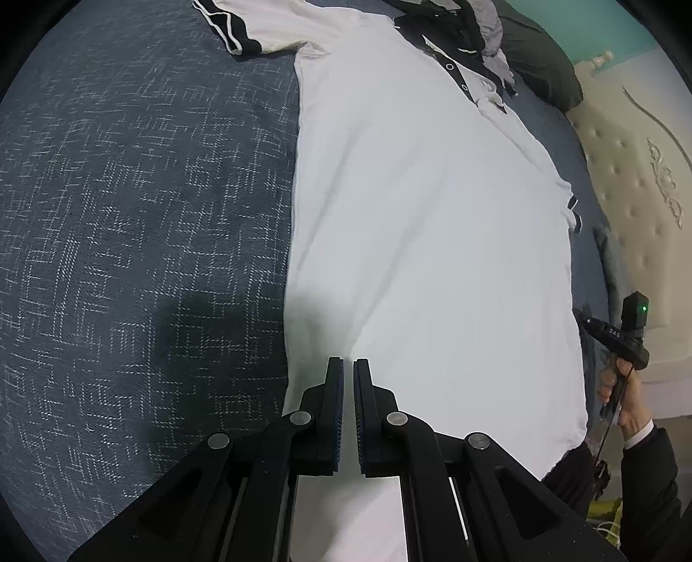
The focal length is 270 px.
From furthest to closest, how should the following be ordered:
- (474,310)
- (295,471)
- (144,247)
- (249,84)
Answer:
1. (474,310)
2. (249,84)
3. (144,247)
4. (295,471)

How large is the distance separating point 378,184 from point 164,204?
12.8cm

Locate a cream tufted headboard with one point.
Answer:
[639,182]

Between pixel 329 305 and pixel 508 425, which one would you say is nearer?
pixel 329 305

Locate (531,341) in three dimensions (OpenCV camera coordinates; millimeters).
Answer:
(190, 52, 225)

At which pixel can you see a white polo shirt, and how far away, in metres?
(414, 225), 0.171 metres

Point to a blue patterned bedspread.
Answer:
[129,215]

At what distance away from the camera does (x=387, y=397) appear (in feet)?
0.280

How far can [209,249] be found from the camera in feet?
0.328

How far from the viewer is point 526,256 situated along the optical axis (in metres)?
0.241

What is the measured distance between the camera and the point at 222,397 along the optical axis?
0.093 meters

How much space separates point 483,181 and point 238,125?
0.733ft

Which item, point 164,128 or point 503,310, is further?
point 503,310

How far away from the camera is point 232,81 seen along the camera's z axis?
4.53 inches

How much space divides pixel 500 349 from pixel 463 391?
0.059 m

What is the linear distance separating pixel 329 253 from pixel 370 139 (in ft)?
0.313

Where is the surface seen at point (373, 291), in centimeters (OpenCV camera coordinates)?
(1.3, 0.0, 14.6)

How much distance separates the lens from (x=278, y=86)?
0.135 metres

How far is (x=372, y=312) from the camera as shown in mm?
144

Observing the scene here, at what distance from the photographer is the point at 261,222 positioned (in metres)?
0.117
